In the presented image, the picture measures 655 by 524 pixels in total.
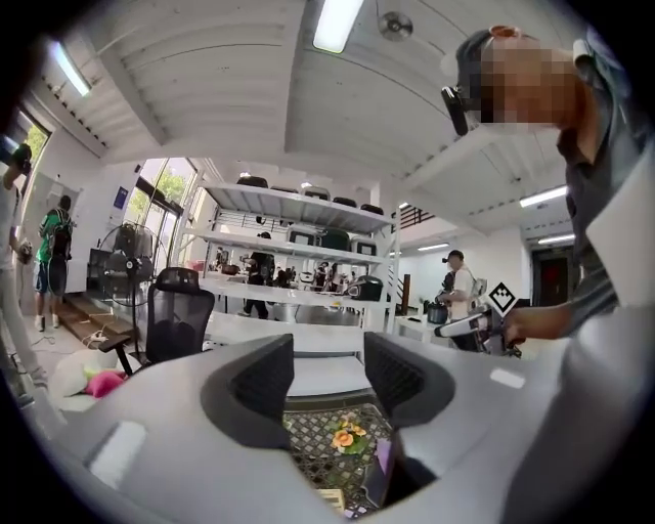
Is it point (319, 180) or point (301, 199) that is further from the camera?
point (319, 180)

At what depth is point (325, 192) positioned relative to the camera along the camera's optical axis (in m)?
1.511

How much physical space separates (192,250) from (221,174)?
3.571 m

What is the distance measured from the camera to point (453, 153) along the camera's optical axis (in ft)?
4.373

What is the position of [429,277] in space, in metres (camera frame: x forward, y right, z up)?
(4.805, 3.447, -0.597)

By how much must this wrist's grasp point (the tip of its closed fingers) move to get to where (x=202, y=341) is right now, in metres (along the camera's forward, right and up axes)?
(0.670, -0.861, -0.485)

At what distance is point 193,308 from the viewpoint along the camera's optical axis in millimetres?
821

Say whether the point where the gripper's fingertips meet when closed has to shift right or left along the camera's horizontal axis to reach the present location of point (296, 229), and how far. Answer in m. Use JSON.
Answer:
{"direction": "left", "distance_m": 0.331}

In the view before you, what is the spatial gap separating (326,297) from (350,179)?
1728mm

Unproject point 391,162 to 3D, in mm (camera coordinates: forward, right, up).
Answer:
(1948, 899, 1451)

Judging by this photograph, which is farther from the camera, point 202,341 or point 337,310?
point 337,310

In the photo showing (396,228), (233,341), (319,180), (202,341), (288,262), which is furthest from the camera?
(288,262)

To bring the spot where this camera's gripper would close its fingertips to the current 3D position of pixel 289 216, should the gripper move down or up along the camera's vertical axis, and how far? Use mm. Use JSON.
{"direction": "up", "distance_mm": 572}

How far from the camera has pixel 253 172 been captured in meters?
5.616

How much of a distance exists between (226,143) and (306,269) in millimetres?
5597

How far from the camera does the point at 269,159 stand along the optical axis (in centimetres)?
176.2

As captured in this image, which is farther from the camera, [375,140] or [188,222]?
[188,222]

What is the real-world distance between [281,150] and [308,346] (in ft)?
7.534

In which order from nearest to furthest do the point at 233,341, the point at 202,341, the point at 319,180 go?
1. the point at 202,341
2. the point at 233,341
3. the point at 319,180

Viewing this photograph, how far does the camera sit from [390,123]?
1.310m

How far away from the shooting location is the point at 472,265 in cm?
354.8

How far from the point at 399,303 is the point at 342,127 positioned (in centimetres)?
496.5

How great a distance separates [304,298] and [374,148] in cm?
203.7

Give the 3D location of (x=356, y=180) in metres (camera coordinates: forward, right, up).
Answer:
(2.116, 0.392, 1.192)

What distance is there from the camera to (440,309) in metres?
1.625

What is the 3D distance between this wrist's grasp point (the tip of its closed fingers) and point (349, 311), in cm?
481.3

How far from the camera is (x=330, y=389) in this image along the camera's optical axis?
1.183 m
